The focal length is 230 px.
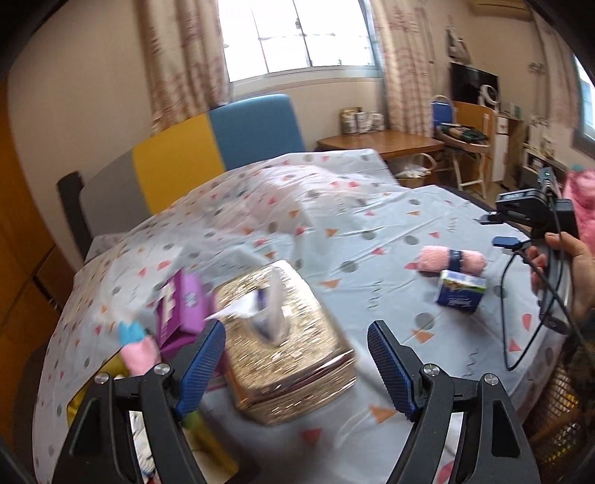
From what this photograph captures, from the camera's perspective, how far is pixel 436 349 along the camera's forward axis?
250 mm

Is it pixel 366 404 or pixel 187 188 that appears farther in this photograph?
pixel 187 188

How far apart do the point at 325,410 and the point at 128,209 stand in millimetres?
1063

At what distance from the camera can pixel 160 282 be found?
48.7cm

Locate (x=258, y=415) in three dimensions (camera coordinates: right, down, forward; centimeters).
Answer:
(-3.6, 15.2, 18.4)

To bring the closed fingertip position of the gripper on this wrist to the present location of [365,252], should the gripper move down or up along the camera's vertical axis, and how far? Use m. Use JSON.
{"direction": "up", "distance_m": 0.049}

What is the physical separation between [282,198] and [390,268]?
0.336 metres

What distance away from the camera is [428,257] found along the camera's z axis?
1.128ft

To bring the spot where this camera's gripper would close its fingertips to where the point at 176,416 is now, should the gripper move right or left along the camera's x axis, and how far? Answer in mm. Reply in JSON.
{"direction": "left", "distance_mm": 38}

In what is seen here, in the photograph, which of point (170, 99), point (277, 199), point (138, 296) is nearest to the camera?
point (138, 296)

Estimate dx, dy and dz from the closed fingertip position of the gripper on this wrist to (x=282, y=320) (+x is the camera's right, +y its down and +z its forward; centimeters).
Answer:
(-1.2, 2.1, 7.7)

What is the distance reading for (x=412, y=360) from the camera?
0.075 metres

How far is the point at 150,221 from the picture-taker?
0.800 m

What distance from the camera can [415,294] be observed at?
33.3 centimetres

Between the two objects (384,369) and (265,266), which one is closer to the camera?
(384,369)

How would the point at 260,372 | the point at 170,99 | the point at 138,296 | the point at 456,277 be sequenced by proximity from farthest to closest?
the point at 170,99
the point at 138,296
the point at 456,277
the point at 260,372

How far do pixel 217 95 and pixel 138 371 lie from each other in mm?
1119

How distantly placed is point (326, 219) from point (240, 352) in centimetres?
36.8

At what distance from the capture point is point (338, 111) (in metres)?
1.199

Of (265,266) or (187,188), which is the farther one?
(187,188)

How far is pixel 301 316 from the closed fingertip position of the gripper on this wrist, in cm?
9.6

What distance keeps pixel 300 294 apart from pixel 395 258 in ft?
0.807

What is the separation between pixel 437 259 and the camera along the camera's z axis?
0.335 meters

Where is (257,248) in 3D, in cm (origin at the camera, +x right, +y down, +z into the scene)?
(-8.5, -2.7, 51.0)

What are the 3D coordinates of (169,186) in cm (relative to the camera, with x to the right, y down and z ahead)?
(-54.8, -31.8, 84.2)

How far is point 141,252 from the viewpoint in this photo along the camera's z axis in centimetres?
56.2

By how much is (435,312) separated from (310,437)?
0.817 feet
